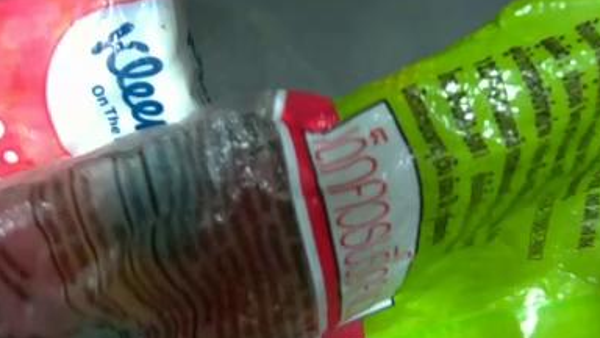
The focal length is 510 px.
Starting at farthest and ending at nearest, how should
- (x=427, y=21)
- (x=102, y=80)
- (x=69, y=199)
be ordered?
(x=427, y=21)
(x=102, y=80)
(x=69, y=199)

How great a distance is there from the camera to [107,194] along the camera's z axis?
0.251 feet

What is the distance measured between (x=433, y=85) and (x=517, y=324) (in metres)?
0.06

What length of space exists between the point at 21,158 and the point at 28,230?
2.5cm

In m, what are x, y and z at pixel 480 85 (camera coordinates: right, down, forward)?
(0.027, -0.012, 0.076)

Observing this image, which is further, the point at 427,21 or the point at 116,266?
the point at 427,21

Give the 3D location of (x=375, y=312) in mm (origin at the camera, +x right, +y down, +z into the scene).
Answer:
(15, 28, 96)

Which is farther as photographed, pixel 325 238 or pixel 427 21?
pixel 427 21

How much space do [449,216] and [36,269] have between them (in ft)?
0.22

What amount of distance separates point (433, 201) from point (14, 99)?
7.7cm

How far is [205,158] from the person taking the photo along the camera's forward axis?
0.08 m

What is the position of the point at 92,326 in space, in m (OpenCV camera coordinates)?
(-0.035, 0.027, 0.084)

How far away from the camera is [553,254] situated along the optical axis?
10.0 cm

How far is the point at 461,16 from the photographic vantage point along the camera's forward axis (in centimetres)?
12.2

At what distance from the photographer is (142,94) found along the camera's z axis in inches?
3.82

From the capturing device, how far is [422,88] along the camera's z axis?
0.08m

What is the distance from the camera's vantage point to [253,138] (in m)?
0.08

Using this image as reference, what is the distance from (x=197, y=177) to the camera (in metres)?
0.08

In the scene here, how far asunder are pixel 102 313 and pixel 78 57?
47mm

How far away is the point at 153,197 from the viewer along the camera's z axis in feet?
0.25

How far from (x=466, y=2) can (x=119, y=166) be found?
0.09 meters

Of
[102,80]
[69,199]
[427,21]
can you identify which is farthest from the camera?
[427,21]

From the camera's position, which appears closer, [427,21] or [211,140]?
[211,140]
